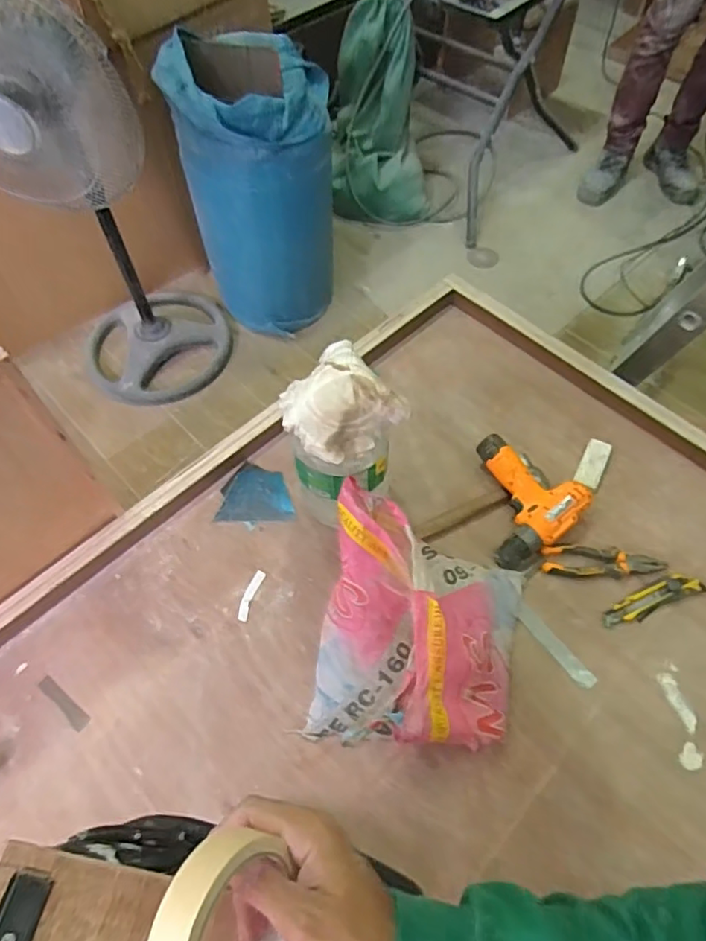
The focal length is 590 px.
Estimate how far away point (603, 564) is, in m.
0.939
